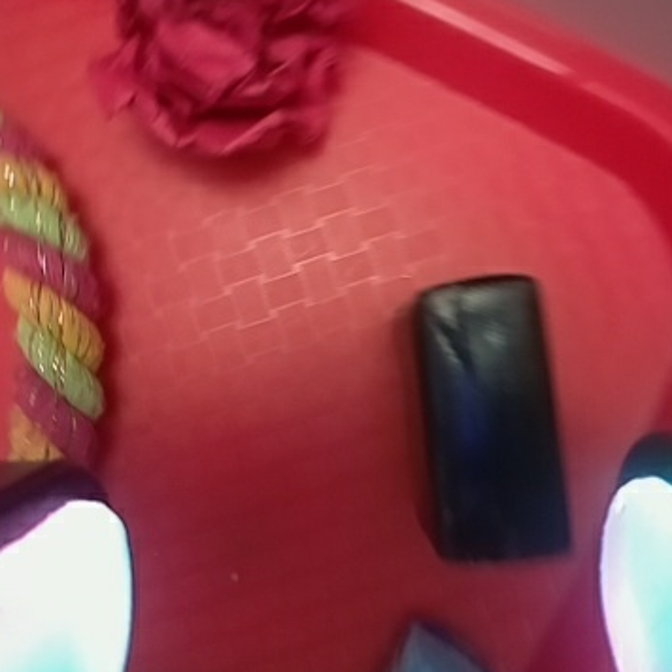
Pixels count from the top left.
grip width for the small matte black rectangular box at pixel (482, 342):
2.2 centimeters
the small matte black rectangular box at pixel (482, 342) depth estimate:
10.2 centimeters
